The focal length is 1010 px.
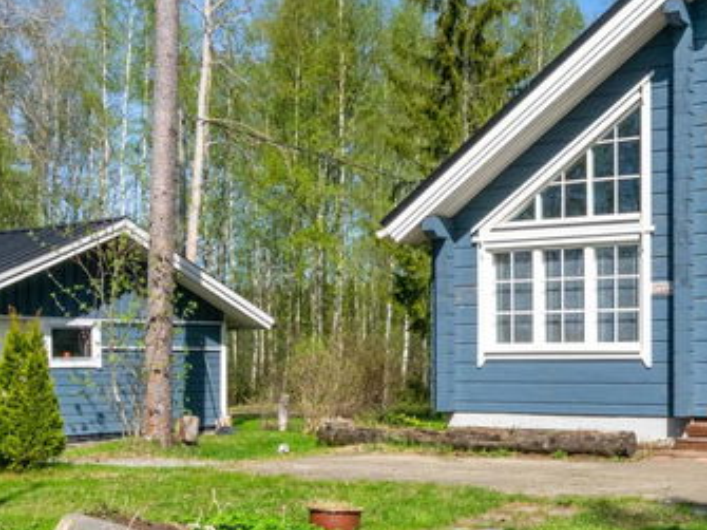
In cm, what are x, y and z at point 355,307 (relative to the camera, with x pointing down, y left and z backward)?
(108, -9, -2593)

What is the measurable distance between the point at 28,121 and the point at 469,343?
746 inches

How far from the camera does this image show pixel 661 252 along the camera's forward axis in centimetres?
1204

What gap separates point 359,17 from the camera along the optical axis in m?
24.8

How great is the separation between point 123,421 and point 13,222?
12.6 metres

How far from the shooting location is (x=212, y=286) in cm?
1809

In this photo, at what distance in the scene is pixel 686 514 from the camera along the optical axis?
7.05 m

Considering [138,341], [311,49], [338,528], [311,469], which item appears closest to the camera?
[338,528]

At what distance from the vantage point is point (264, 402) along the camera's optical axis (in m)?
25.1

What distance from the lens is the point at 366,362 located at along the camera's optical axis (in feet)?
63.2

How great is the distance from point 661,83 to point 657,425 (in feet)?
13.9

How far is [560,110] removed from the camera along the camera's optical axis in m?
13.0

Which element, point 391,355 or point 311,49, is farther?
point 311,49

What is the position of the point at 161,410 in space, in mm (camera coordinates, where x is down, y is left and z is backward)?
(1990, 2565, -14204)

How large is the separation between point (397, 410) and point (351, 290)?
288 inches

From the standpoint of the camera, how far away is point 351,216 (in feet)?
81.5

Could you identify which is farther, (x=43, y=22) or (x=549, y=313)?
(x=43, y=22)

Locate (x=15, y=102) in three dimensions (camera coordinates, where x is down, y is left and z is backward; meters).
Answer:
(-4.12, 8.51, -27.77)

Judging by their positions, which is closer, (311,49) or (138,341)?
(138,341)

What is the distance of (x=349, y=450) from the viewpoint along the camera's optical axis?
1297 cm

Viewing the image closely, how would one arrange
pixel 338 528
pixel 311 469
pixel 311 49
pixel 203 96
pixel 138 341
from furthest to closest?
1. pixel 311 49
2. pixel 203 96
3. pixel 138 341
4. pixel 311 469
5. pixel 338 528

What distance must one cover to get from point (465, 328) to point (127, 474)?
493 cm

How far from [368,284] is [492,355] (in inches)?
494
